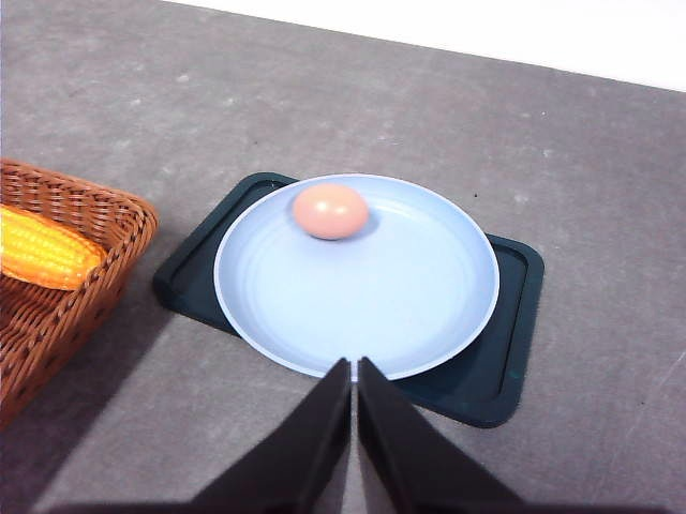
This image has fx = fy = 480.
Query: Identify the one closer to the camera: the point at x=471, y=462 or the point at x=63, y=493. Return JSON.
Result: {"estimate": "point at x=471, y=462"}
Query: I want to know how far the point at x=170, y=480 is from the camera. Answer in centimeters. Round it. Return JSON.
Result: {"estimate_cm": 27}
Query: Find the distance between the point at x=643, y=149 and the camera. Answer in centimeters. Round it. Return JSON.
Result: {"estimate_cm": 50}
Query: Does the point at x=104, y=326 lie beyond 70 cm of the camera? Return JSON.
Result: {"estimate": false}
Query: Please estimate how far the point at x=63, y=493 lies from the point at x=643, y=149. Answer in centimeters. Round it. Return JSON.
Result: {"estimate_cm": 57}
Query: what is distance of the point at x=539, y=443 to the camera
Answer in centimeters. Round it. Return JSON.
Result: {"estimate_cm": 29}
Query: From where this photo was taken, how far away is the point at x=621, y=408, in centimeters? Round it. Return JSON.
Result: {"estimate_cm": 30}
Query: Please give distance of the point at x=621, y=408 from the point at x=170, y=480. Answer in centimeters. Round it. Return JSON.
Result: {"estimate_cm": 27}
